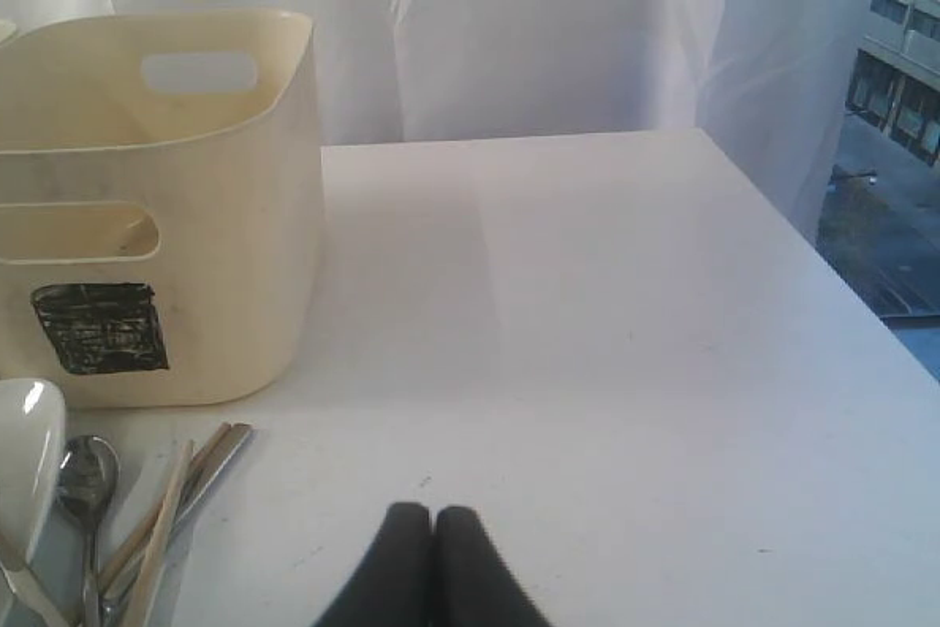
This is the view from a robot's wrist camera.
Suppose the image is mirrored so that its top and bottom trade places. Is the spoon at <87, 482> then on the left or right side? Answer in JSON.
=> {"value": "left"}
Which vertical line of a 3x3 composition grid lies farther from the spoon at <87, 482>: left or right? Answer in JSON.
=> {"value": "right"}
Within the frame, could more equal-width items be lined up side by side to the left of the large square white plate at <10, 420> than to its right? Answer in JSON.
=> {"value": "no"}
